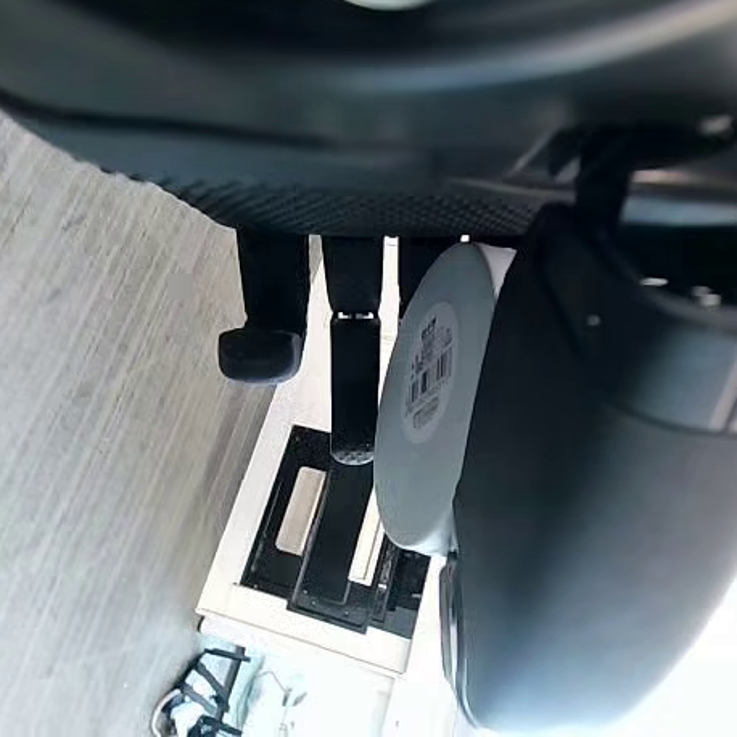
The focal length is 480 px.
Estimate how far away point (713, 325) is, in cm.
4.1
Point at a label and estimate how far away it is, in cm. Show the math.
Location: (432, 354)
Edges: (420, 442), (440, 303)
Apparent span = sqrt((440 - 420)^2 + (442 - 303)^2) = 140 px
Physical span ≈ 2.8 cm
Depth = focal length * physical span / apparent span = 480 * 2.8 / 140 = 9.6 cm
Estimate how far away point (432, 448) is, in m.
0.09
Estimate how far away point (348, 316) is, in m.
0.15
